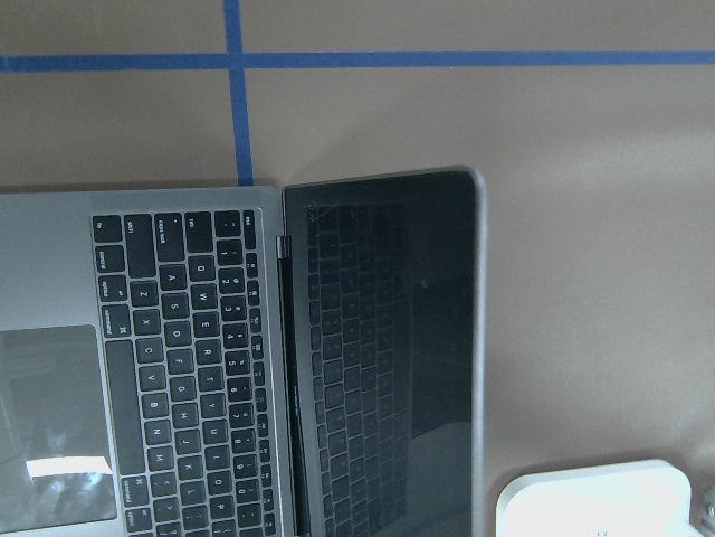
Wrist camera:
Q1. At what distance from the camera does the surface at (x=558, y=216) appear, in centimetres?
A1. 39.8 centimetres.

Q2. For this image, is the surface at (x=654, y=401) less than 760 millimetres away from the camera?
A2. Yes.

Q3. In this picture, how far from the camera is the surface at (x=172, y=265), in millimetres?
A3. 341 millimetres.

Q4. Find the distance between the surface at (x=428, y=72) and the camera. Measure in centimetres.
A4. 36.5 centimetres.

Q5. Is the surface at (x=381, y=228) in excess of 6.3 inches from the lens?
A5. Yes.

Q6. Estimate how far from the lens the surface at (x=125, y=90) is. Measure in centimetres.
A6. 33.0 centimetres.

